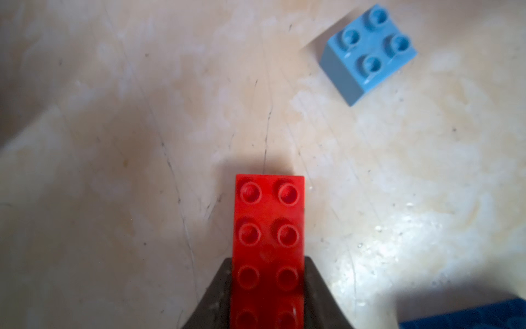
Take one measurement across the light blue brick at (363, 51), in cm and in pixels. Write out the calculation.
Real size ≈ 3.0 cm
Edge pixels: (345, 27), (385, 79)
Size in pixels = √((385 - 345)² + (79 - 27)²) = 66 px
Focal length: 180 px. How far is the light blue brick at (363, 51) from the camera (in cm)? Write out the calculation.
Depth = focal length × real size / size in pixels = 180 × 3.0 / 66 = 8.2 cm
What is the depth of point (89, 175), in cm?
11.4
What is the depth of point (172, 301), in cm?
10.6
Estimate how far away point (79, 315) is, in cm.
10.8
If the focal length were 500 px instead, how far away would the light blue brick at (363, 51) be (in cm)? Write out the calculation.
Depth = focal length × real size / size in pixels = 500 × 3.0 / 66 = 22.7 cm
